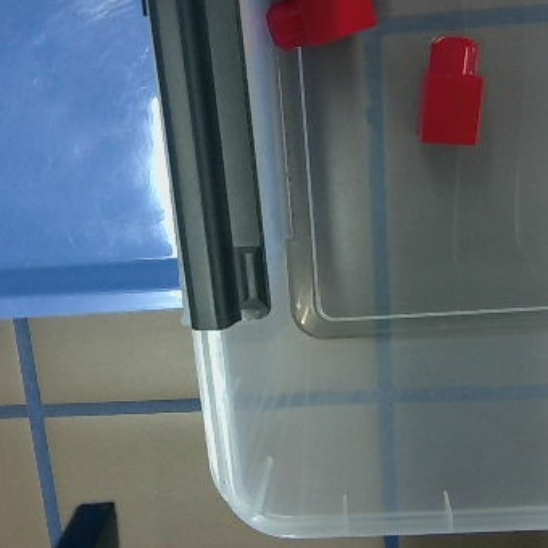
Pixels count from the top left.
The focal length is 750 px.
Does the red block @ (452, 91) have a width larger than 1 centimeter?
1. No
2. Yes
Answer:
2. Yes
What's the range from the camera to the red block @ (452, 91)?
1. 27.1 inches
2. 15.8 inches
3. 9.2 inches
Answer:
2. 15.8 inches
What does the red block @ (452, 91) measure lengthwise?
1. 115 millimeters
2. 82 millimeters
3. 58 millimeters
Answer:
3. 58 millimeters
